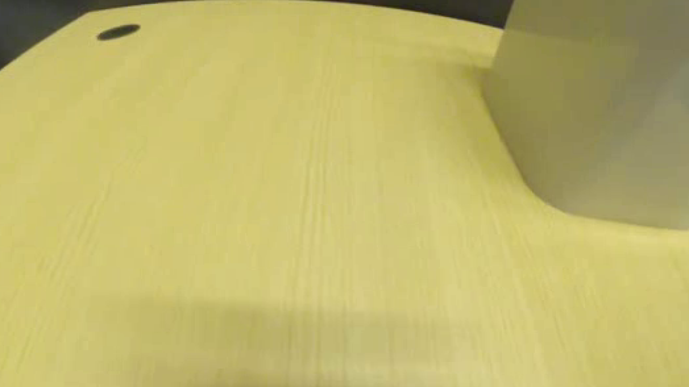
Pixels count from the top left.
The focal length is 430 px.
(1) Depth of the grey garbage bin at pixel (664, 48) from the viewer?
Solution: 16.0 centimeters.
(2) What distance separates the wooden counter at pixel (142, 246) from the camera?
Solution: 20.6 centimeters.
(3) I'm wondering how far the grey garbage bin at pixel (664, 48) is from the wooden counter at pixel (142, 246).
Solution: 29.7 centimeters.
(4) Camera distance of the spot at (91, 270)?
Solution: 19.0 centimeters.
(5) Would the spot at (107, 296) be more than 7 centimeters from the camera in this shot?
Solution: Yes.
